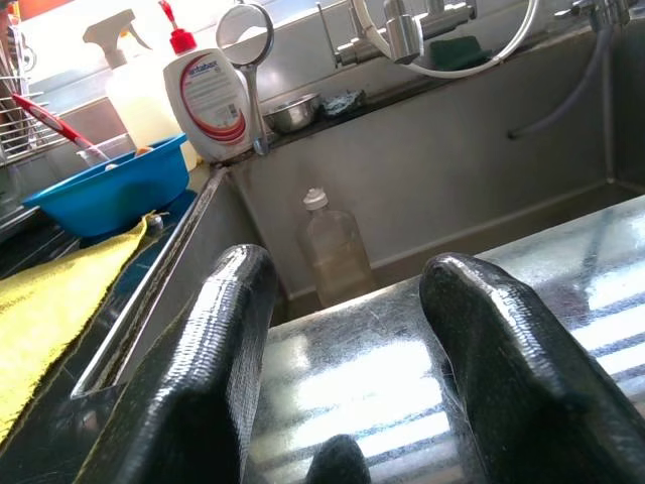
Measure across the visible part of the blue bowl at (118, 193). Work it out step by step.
Physical size ≈ 13.3 cm
Edges: (54, 219), (184, 167)
Apparent size = √((184 − 54)² + (219 − 167)²) = 140 px
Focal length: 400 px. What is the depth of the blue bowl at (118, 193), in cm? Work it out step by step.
Distance = focal length × physical size / apparent size = 400 × 13.3 / 140 = 38.0 cm
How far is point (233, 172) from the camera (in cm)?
55.5
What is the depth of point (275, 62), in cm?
55.3
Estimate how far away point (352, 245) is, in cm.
55.7
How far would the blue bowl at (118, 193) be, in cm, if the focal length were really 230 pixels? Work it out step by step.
Distance = focal length × physical size / apparent size = 230 × 13.3 / 140 = 21.9 cm
